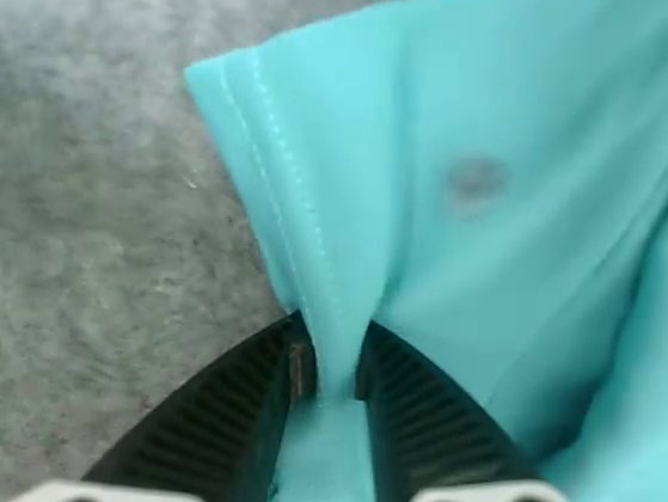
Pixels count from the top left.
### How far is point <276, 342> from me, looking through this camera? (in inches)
4.8 in.

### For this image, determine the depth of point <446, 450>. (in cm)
8.9 cm.

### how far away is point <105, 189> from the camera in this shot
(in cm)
11.5 cm.

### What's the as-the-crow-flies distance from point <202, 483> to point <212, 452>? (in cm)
0.6 cm.

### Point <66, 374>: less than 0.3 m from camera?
Yep.

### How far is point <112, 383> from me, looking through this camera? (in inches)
5.2 in.

